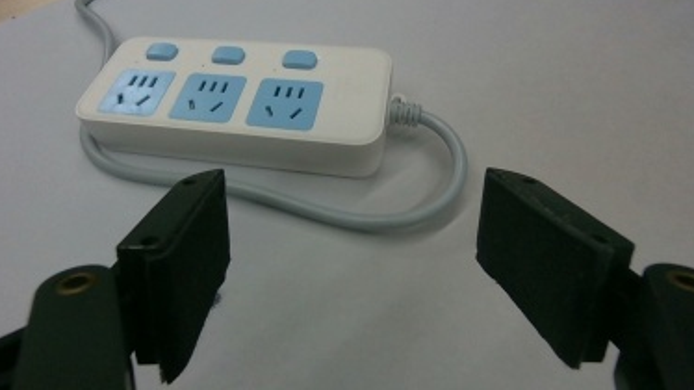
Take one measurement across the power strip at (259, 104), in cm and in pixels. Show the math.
Physical size ≈ 16.7 cm
Opposite edges: (85, 91), (387, 114)
Apparent size = sqrt((387 - 85)^2 + (114 - 91)^2) = 303 px
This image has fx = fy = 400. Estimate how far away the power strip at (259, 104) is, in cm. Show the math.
Depth = focal length * physical size / apparent size = 400 * 16.7 / 303 = 22.0 cm
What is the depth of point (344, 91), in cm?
21.0
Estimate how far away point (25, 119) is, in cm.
25.7
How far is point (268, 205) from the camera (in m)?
0.21
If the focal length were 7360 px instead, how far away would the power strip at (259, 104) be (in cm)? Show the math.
Depth = focal length * physical size / apparent size = 7360 * 16.7 / 303 = 405.7 cm
